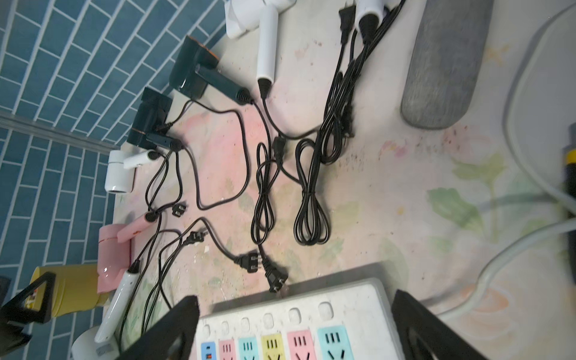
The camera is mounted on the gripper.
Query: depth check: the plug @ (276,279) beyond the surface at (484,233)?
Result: yes
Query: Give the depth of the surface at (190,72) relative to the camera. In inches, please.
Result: 17.8in
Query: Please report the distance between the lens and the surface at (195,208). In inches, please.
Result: 17.2in
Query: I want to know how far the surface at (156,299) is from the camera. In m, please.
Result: 0.455m
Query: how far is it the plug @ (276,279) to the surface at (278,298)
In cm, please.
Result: 2.8cm
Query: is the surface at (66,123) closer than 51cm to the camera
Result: no
